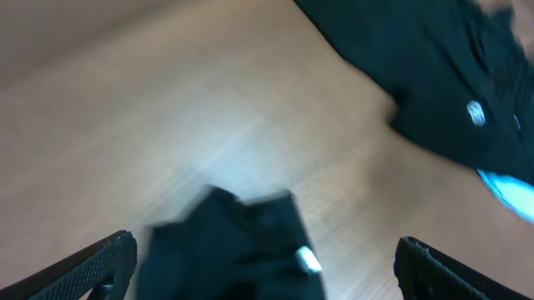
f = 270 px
TCP correction for the small white tag at (x=306, y=259): right 5.0 centimeters, down 20.8 centimeters
in-plane offset from the tool axis to the black fabric at (x=221, y=255): left 5.8 centimeters, down 19.7 centimeters
the small white tag at (x=306, y=259) forward offset from the fingertips along the gripper's pointing direction: 18.1 centimeters
end effector to the black fabric at (x=221, y=255) axial: 17.7 centimeters
